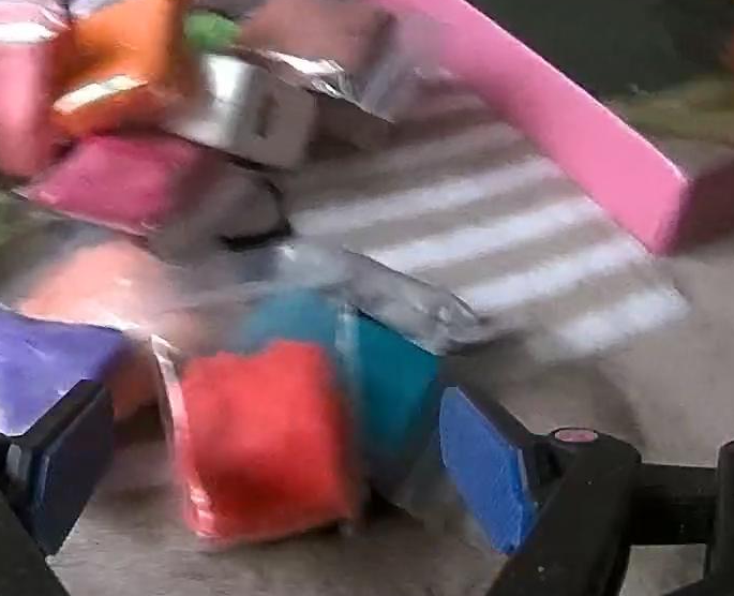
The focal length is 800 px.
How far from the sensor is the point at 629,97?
0.27 m

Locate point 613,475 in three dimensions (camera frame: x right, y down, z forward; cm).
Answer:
(3.0, 2.2, 9.4)

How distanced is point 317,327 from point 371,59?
10.1 centimetres

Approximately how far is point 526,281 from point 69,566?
0.15 meters

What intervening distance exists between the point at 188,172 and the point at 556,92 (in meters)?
0.14

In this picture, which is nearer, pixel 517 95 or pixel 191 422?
pixel 191 422

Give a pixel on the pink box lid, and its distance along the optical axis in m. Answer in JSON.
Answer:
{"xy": [661, 69], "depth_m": 0.285}

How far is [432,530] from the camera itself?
0.19 metres

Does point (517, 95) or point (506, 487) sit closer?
point (506, 487)

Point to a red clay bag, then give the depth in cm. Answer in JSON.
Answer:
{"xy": [269, 438], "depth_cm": 17.2}

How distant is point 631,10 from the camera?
321mm

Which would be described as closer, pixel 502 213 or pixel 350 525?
pixel 350 525

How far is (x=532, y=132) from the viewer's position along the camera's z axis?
11.47 inches

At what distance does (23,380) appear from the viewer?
17.2cm

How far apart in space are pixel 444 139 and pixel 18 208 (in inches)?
5.98

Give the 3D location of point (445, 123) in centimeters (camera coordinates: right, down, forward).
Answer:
(3.0, -6.4, 29.5)

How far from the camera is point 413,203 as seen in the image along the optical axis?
0.26 m

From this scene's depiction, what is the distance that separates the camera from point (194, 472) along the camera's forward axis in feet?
0.56

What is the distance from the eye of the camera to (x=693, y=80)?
0.28 m
